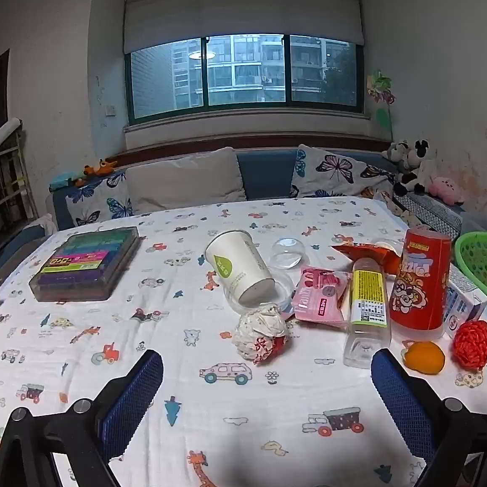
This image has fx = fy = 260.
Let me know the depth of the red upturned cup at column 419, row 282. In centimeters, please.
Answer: 24.3 cm
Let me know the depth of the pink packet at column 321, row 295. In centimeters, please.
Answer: 30.7 cm
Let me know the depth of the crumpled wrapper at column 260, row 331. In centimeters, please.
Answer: 24.3 cm
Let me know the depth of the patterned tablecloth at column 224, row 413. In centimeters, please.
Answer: 21.8 cm
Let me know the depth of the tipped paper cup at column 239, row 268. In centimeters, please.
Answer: 31.2 cm
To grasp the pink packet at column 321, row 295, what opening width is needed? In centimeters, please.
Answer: 5.6 cm
